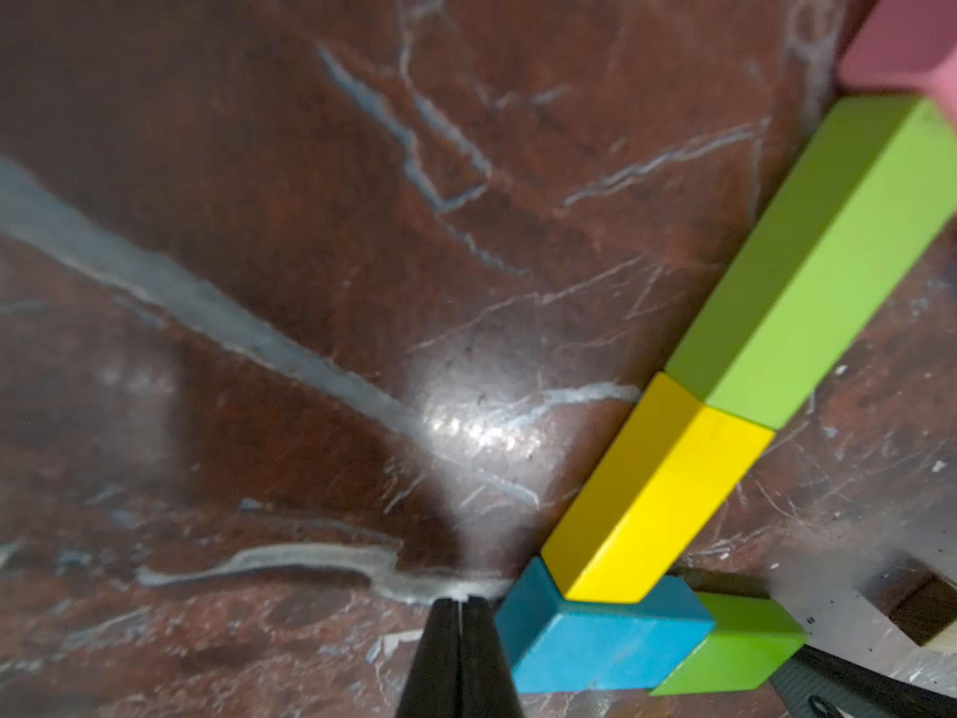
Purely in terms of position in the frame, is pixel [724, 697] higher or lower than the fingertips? lower
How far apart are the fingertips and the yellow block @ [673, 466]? 2.2 inches
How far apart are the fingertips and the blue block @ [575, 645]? 1.1 inches
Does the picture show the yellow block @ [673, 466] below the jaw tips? no
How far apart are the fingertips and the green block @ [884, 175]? 4.2 inches
